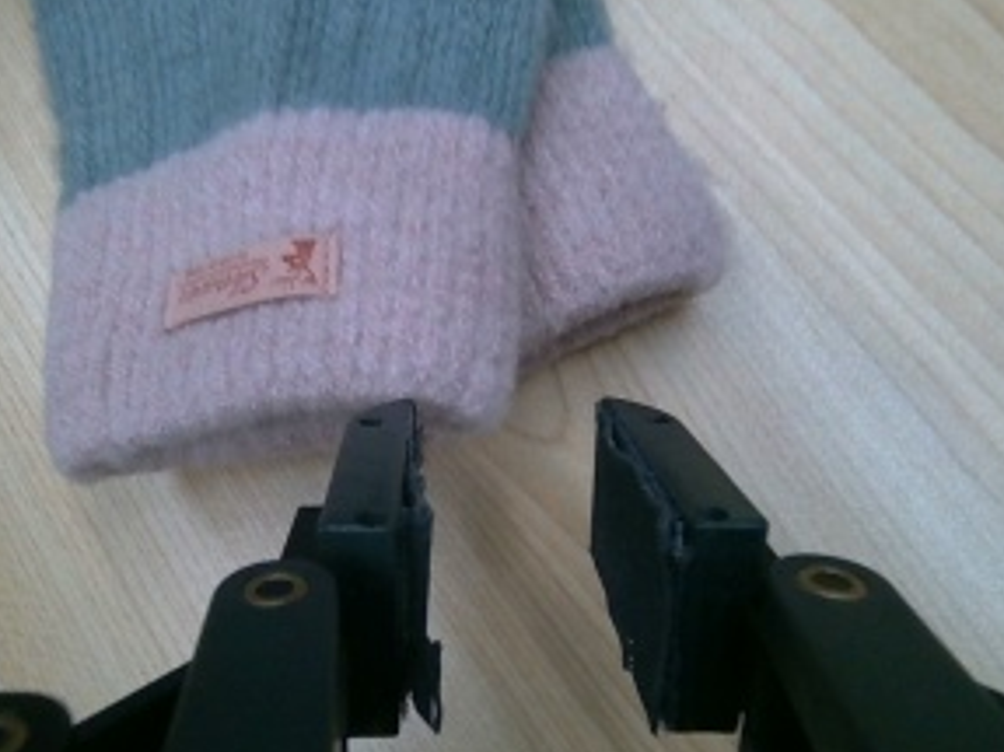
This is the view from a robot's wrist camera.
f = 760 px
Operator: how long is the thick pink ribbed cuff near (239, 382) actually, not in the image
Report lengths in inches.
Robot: 3.2
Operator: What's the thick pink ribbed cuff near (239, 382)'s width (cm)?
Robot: 5.6
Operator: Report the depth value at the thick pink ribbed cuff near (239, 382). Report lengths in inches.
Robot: 4.7
